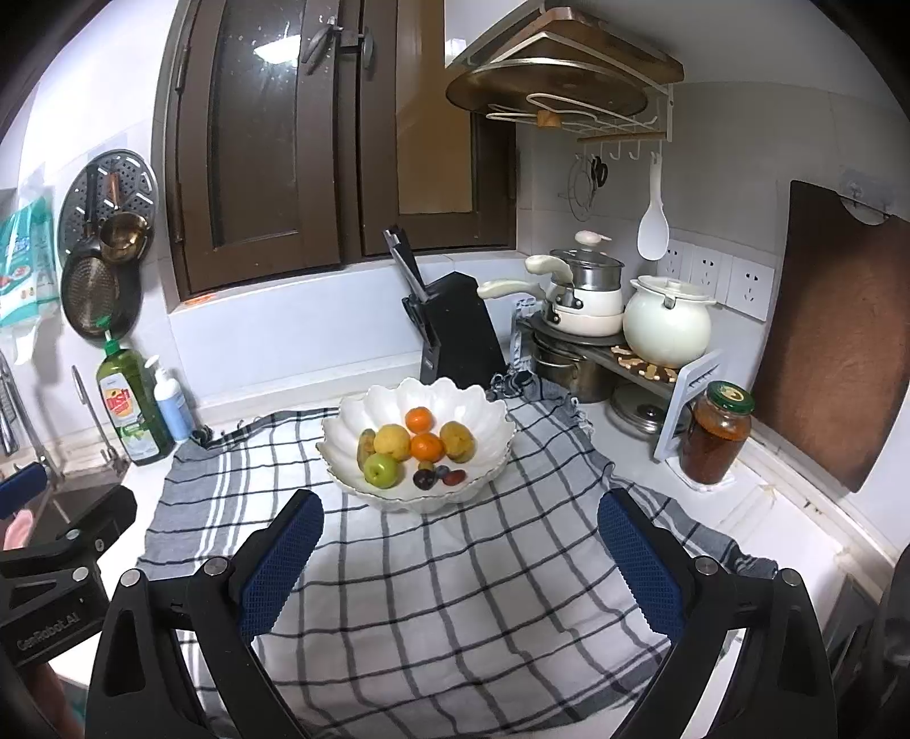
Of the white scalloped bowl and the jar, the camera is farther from the white scalloped bowl.
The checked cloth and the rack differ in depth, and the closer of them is the checked cloth.
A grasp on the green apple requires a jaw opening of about 5.0cm.
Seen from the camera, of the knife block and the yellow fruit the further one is the knife block.
